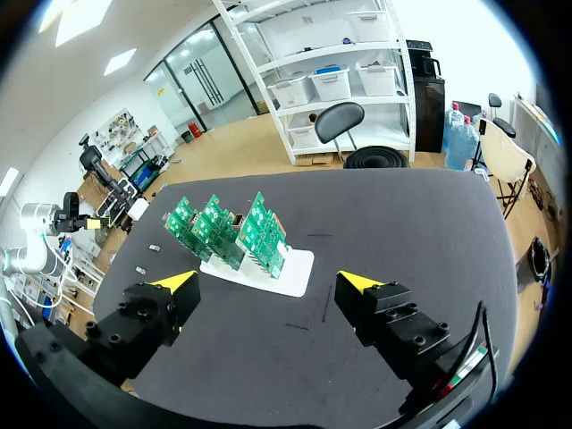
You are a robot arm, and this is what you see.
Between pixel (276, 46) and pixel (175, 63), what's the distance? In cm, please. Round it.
About 289 centimeters.
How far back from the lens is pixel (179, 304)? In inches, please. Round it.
About 3 inches.
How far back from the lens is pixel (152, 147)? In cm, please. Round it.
About 349 centimeters.
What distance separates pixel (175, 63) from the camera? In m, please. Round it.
About 2.70 meters.
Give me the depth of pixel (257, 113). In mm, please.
About 3292 millimeters.
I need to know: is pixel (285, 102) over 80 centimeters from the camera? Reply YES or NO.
YES.
